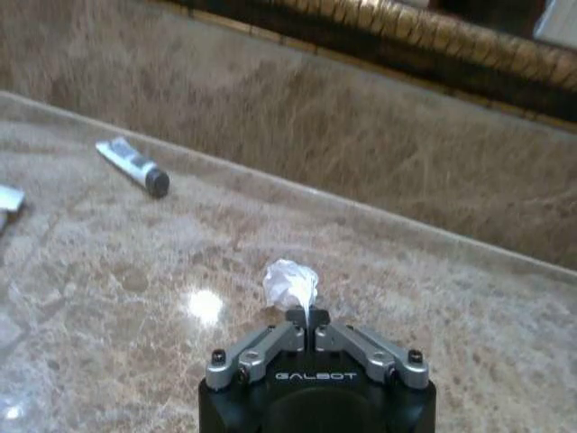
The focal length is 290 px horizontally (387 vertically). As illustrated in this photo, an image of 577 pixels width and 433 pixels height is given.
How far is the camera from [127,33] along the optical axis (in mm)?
361

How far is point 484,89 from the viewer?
1.070 feet

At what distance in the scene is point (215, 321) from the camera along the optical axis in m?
0.228

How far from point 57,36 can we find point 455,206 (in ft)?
1.765

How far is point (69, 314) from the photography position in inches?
8.18

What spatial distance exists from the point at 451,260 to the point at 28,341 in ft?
1.316

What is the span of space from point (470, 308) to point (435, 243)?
85mm

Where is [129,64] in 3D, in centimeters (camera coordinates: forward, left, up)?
(37.3, 20.7, 15.2)

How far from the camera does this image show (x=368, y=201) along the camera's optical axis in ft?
1.283

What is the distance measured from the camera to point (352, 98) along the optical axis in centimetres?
35.4

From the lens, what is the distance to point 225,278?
0.263 meters

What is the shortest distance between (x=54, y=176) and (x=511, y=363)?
1.565 feet

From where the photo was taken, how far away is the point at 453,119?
0.347 meters

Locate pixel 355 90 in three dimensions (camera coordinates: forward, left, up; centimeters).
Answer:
(35.0, -7.8, 11.9)

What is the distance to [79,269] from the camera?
0.777ft

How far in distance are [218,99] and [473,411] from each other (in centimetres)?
35.8

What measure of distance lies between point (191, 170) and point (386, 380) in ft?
1.051

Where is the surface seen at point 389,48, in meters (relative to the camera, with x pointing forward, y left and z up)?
(0.321, -0.109, 0.144)

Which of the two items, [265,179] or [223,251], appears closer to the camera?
[223,251]
